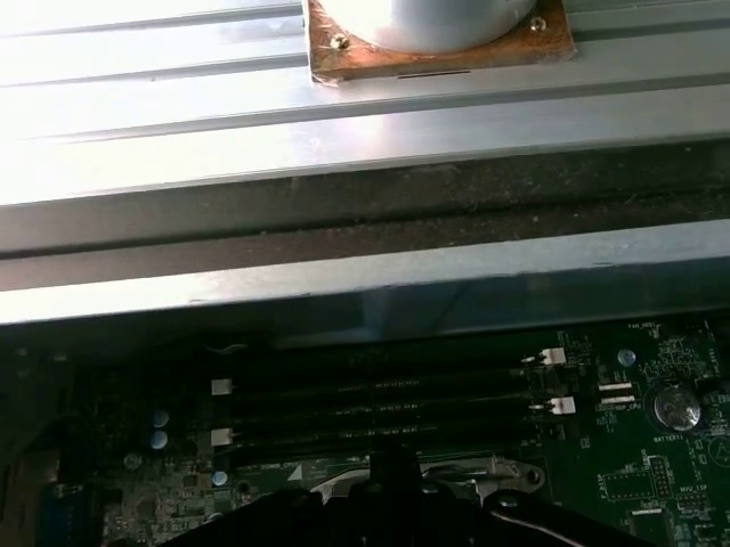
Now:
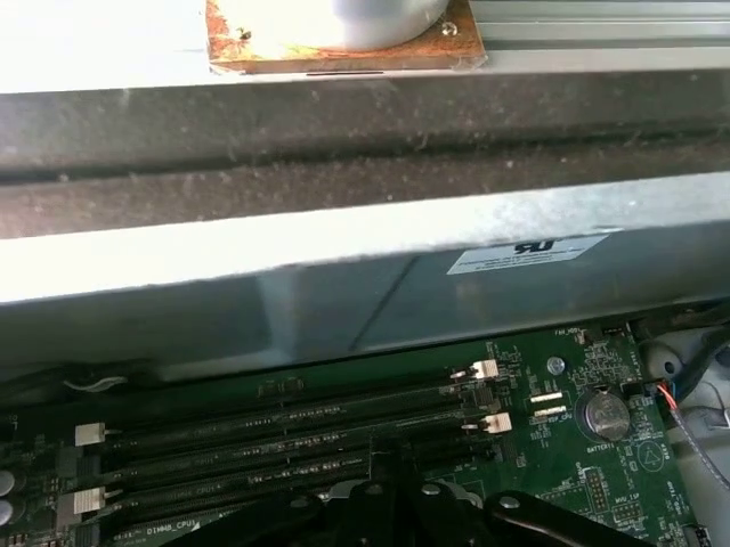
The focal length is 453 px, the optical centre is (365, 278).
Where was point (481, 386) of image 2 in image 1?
[550, 372]
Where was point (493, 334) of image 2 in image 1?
[568, 324]
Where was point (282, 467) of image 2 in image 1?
[368, 427]
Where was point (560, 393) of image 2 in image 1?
[630, 384]
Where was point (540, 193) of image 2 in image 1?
[555, 239]
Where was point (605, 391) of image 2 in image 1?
[676, 385]
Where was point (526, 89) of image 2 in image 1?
[550, 166]
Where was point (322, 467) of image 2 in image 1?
[401, 430]
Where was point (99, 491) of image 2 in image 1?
[229, 431]
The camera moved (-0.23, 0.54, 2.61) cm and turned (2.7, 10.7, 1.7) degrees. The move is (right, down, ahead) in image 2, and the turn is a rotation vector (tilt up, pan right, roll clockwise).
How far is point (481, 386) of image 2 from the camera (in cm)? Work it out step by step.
Match in image 1: (550, 372)
Lens distortion: small
With the camera's turn undone = (550, 372) rotated by (-2.7, -10.7, -1.7) degrees = (461, 385)
Parallax in x = 461 − 481 = -20 px
Pixels from centre = 461 − 365 = 96 px
Depth = (focal length × move right − pixels from centre × move ahead) ÷ parallax = (453 × (-0.23) − 96 × 2.61) ÷ (-20) = (-104.19 − 250.56) ÷ (-20) = -354.75 ÷ (-20) = 17.7 cm
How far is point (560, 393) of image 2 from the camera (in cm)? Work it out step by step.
Match in image 1: (630, 384)
Lens distortion: small
With the camera's turn undone = (630, 384) rotated by (-2.7, -10.7, -1.7) degrees = (532, 391)
Parallax in x = 532 − 560 = -28 px
Pixels from centre = 532 − 365 = 167 px
Depth = (focal length × move right − pixels from centre × move ahead) ÷ parallax = (453 × (-0.23) − 167 × 2.61) ÷ (-28) = (-104.19 − 435.87) ÷ (-28) = -540.06 ÷ (-28) = 19.3 cm
